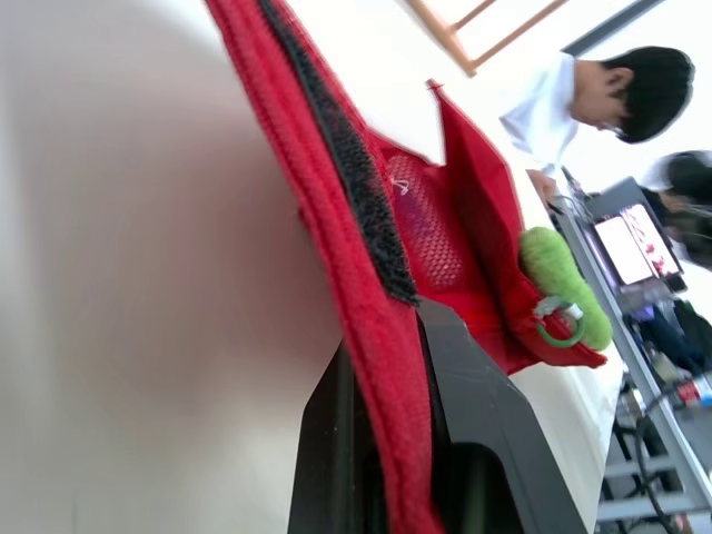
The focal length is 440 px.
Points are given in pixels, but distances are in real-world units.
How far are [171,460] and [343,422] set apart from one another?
55 mm

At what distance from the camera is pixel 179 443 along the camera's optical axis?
3.85 inches

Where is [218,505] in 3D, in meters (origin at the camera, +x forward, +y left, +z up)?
(0.098, 0.031, -0.052)

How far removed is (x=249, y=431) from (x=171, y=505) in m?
0.025

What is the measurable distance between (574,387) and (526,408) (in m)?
0.338

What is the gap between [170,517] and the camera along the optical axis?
0.091 m

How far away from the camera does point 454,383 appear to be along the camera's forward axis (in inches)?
2.51

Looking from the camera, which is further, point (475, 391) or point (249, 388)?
point (249, 388)

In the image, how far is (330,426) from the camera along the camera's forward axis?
2.44 inches

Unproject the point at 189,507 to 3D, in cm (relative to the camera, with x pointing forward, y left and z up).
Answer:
(9.4, 3.6, -5.1)

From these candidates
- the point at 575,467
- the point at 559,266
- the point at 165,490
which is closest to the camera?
the point at 165,490

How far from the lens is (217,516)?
0.097m

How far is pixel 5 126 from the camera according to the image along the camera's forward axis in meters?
0.100

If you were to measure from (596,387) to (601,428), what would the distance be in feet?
0.156

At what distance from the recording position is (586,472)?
0.987 ft

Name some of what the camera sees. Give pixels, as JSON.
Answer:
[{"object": "red fabric", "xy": [367, 224]}]

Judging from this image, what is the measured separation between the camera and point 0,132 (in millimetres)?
98

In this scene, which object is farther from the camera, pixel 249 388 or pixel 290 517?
pixel 249 388
